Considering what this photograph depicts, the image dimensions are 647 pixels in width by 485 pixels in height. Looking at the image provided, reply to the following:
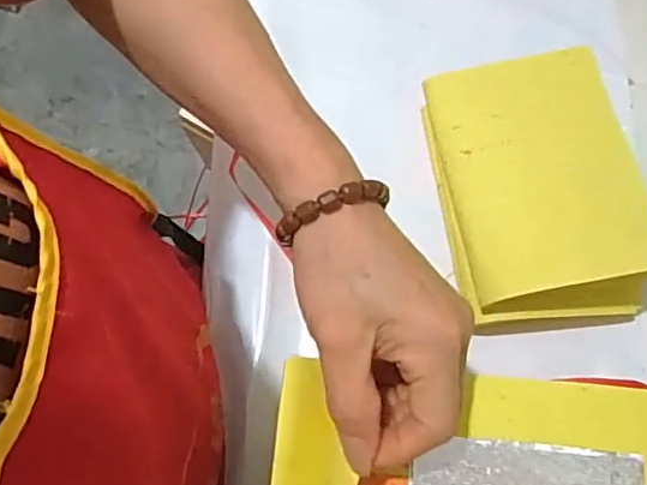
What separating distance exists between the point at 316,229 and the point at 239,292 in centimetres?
18.8

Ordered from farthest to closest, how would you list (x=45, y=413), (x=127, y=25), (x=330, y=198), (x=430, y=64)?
1. (x=430, y=64)
2. (x=127, y=25)
3. (x=330, y=198)
4. (x=45, y=413)

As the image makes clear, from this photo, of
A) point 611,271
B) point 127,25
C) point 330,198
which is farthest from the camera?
point 611,271

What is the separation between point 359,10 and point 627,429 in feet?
1.148

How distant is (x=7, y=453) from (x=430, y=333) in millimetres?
144

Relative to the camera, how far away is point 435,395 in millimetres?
253

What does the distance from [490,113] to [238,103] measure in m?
0.211

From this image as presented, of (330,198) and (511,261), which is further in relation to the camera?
(511,261)

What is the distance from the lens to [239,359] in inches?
16.99

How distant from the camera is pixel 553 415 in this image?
307mm

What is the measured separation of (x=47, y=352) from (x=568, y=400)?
9.06 inches

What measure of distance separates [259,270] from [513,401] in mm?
196

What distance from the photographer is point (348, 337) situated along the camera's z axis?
0.835ft

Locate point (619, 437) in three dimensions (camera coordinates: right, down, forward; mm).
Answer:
(134, 88, 304)

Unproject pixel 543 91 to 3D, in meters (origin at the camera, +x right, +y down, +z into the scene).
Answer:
(0.143, -0.098, 0.430)

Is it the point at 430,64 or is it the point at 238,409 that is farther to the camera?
the point at 430,64

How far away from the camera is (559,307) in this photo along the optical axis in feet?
1.368

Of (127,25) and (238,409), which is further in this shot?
(238,409)

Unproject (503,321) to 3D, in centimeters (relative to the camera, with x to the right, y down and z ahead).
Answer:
(11.3, 4.9, 42.1)

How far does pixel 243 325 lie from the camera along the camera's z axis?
43.6 cm

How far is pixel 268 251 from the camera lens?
447mm

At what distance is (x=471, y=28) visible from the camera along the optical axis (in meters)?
0.502

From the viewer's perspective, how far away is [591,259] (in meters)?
0.382
